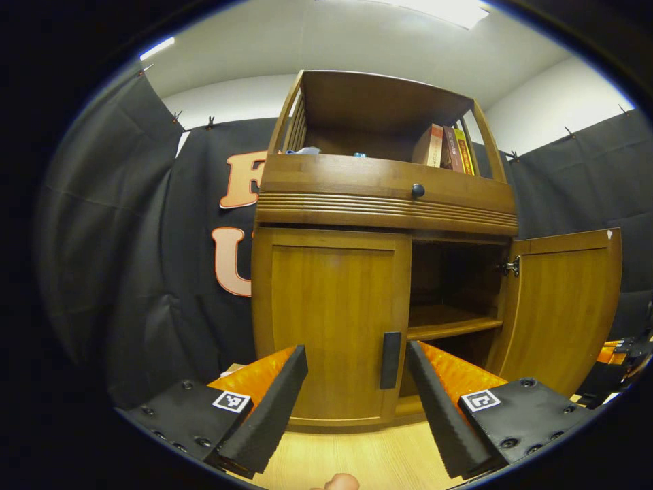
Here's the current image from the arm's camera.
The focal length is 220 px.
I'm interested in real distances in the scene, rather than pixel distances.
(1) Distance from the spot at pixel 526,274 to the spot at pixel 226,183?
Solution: 109.6 centimeters
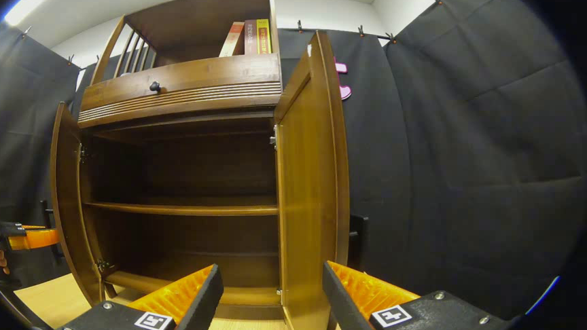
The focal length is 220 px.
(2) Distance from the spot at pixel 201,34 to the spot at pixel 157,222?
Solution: 102.5 centimeters
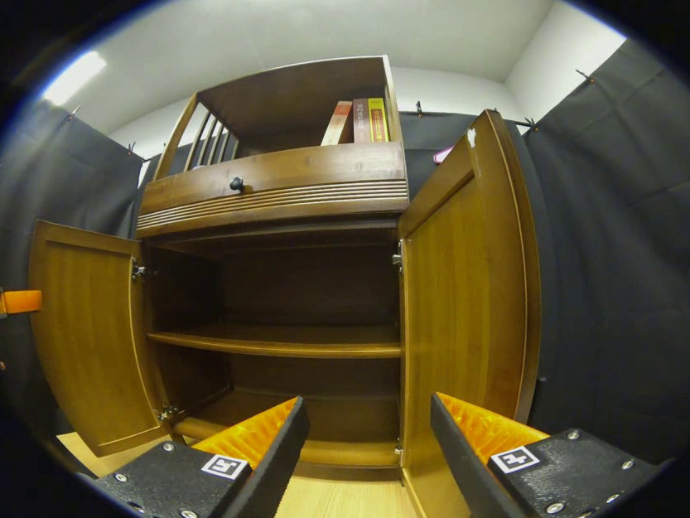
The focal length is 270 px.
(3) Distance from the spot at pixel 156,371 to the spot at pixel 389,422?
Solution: 64.0 centimeters
